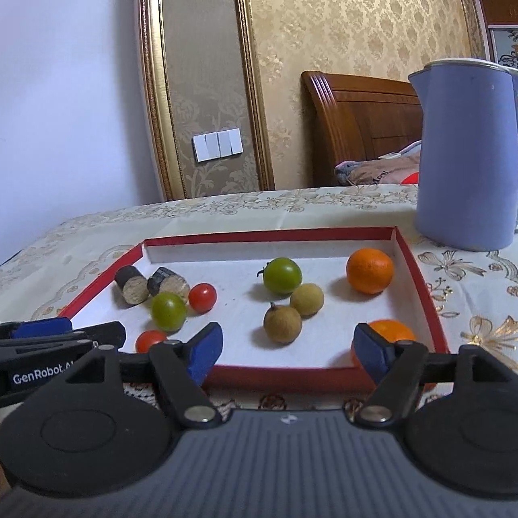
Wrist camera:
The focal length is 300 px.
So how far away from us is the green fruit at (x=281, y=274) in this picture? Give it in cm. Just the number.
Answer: 26.8
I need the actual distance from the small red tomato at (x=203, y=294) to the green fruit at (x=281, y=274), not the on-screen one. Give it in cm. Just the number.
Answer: 7.4
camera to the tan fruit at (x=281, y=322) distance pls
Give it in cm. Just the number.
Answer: 21.7
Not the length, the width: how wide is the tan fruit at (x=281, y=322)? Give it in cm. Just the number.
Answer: 2.9
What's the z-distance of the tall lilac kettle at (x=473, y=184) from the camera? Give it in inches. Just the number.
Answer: 11.6
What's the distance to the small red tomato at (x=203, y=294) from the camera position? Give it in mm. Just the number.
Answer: 265
